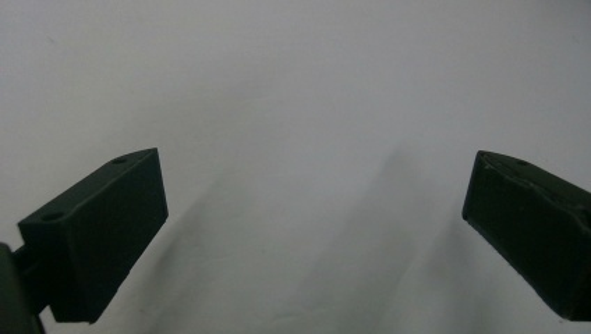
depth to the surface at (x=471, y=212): 3.3 inches
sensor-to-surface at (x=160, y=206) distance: 3.5 inches
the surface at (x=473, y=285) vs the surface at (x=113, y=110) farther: the surface at (x=113, y=110)
